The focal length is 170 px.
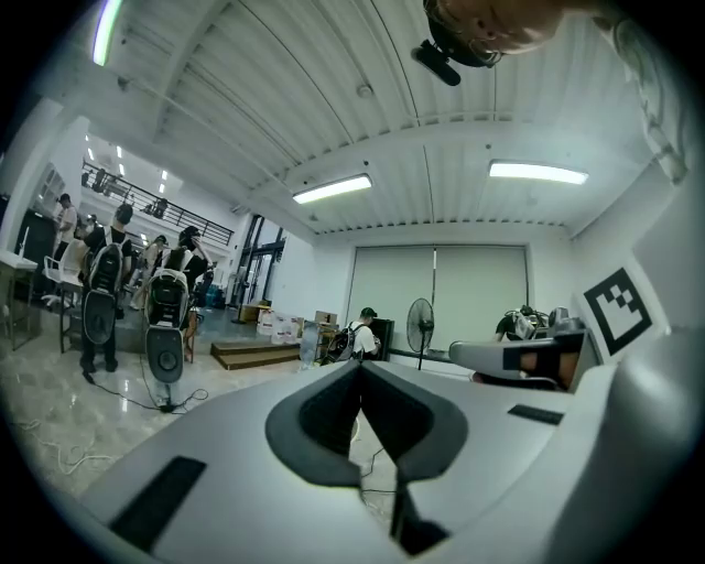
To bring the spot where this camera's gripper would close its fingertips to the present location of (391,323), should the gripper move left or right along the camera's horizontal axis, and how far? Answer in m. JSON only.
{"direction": "right", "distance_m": 0.541}

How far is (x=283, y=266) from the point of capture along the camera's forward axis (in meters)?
4.49

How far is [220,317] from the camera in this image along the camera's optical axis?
12.092 ft

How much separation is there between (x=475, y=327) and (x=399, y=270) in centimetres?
173.4

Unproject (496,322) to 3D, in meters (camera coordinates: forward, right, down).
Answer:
(2.254, 2.397, 0.702)

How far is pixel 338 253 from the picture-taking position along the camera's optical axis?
3.73 metres

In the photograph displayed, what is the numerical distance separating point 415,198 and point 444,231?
906mm

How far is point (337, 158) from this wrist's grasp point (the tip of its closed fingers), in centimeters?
209.1

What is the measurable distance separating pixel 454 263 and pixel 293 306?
3.70 meters

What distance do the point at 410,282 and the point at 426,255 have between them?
0.63 meters

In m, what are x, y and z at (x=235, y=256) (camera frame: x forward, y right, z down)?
(6.080, -4.990, -1.034)

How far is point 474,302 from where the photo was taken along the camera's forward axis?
248.7cm

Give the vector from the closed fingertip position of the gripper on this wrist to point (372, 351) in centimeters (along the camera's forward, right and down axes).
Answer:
(200.9, 24.6, 90.6)

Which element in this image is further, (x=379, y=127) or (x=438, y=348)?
(x=438, y=348)

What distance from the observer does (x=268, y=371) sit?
210.2cm

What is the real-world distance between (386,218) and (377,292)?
1451mm

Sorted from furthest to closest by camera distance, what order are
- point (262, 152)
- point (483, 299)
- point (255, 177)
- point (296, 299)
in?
point (296, 299), point (483, 299), point (255, 177), point (262, 152)

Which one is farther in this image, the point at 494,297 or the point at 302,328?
the point at 302,328

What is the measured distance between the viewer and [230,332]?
2.75 m

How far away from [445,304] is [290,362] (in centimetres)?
292.4

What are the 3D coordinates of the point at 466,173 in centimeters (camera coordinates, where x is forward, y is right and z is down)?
(158.0, 136.5, -130.4)

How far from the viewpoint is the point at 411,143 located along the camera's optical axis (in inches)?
50.08

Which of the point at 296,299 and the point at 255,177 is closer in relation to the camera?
the point at 255,177

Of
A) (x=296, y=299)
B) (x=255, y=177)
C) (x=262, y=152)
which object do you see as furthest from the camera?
(x=296, y=299)

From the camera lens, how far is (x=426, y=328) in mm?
2153

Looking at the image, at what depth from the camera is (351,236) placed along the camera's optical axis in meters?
3.58

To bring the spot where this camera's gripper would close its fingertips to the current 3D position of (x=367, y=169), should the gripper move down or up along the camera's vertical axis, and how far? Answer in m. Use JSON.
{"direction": "up", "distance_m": 1.457}
